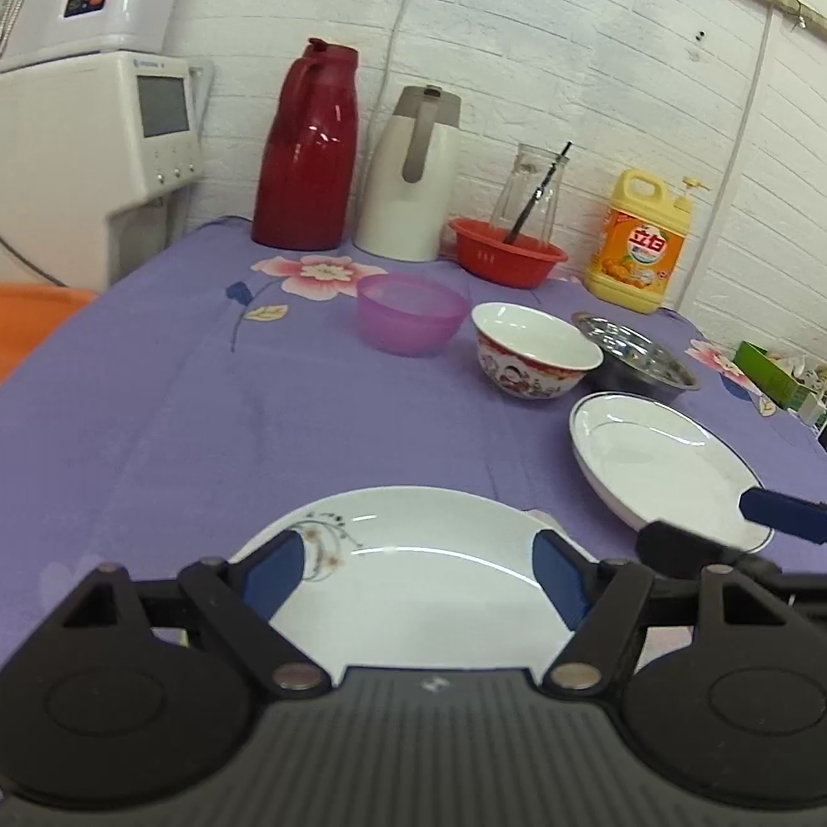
Q1. I want a half-size crop that excludes the yellow detergent bottle at 645,225. Which half do I discard, left or right?
A1. right

Q2. The yellow detergent bottle at 645,225 sits toward which compass direction, west or east, if this photo was taken with the camera level and looking south?
A2. west

